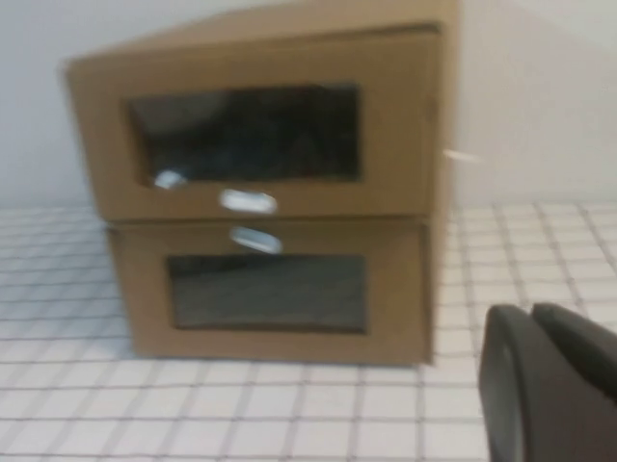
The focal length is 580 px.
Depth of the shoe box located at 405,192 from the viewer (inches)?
Somewhere near 16.7 in.

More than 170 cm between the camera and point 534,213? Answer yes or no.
no

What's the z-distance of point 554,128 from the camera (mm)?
I'd estimate 727 mm.

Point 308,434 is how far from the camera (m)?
Around 0.452 m.

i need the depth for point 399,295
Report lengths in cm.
Looks like 47.5 cm.

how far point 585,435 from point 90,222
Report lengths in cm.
It comes to 95.8 cm.

